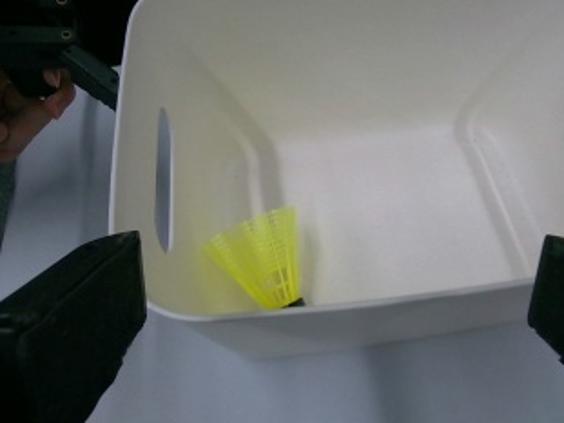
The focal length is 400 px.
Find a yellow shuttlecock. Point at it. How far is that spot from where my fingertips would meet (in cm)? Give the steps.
Where the fingertips would meet: at (327, 237), depth ≈ 11.2 cm
Yellow shuttlecock: at (252, 249), depth ≈ 24.4 cm
Forward = object depth - fingertip depth = 24.4 - 11.2 = 13.2 cm
Right of the fingertips ≈ -3.6 cm
Down from the fingertips ≈ 1.5 cm
Straight-line distance = √(forward² + right² + down²) = √(13.2² + (-3.6)² + 1.5²) = 13.8 cm
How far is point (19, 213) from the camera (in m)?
0.31
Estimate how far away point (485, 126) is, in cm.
31.9
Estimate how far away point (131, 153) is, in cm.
16.5
